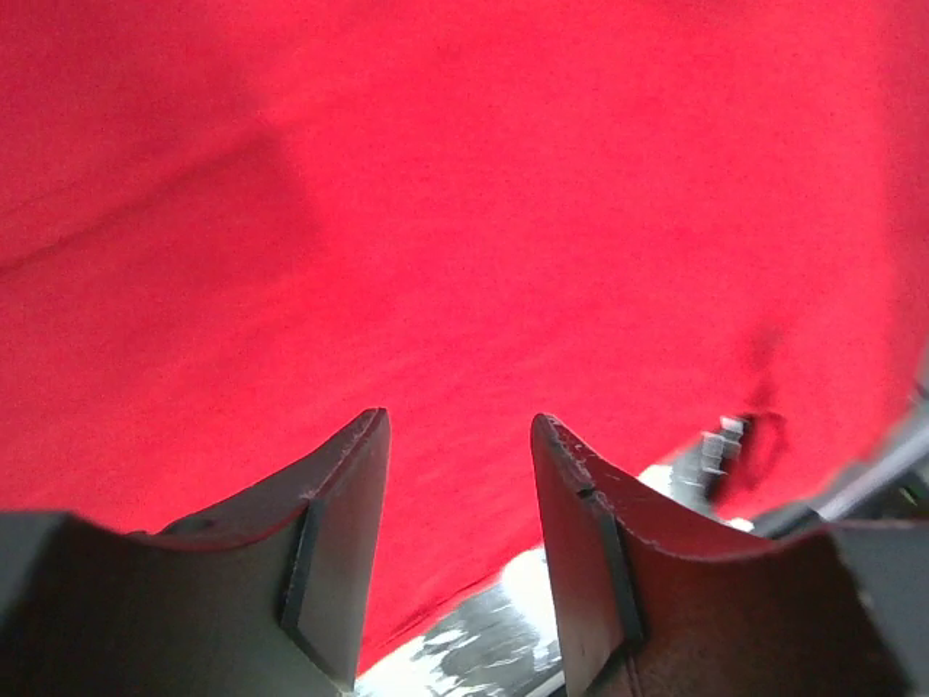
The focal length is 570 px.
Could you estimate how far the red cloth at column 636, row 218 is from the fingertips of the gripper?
The red cloth is located 163 millimeters from the end effector's fingertips.
